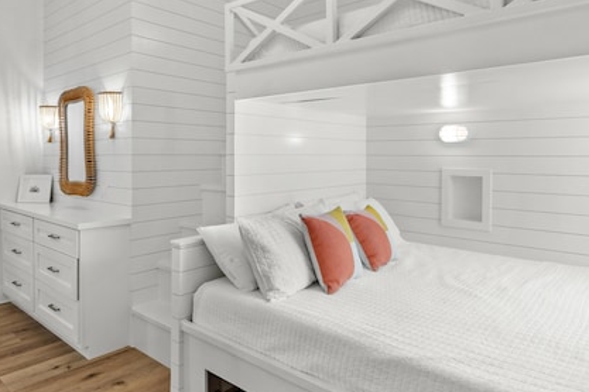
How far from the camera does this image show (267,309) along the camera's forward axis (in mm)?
1880

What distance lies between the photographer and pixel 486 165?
298 centimetres

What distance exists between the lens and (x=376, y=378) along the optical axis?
5.10 feet

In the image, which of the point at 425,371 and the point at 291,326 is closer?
the point at 425,371

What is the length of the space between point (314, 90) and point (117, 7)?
1726 mm

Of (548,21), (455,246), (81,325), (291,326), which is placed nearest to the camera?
(548,21)

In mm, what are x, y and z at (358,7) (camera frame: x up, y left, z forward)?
(1499, -497, 3480)

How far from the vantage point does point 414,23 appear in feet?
5.67

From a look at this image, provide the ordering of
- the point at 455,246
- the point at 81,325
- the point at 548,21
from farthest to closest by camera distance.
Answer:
the point at 455,246
the point at 81,325
the point at 548,21

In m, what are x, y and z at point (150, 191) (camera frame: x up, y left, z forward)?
(0.04, 0.98, 2.93)

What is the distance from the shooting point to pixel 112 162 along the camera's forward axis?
117 inches

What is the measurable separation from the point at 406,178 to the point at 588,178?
1071 mm

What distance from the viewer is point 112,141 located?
2967mm

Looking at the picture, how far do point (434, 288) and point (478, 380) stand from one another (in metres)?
0.80

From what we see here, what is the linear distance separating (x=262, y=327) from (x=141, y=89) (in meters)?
1.82

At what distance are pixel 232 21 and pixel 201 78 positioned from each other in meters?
0.91

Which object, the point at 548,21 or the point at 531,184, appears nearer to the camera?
the point at 548,21

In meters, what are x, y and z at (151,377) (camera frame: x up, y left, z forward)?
(-1.01, 0.80, 2.50)

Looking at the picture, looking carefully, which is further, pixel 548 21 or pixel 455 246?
pixel 455 246

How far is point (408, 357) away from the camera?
1.50 m

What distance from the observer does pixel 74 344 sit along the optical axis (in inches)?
105

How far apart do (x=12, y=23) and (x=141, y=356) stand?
288 centimetres

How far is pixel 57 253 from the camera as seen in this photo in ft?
8.97
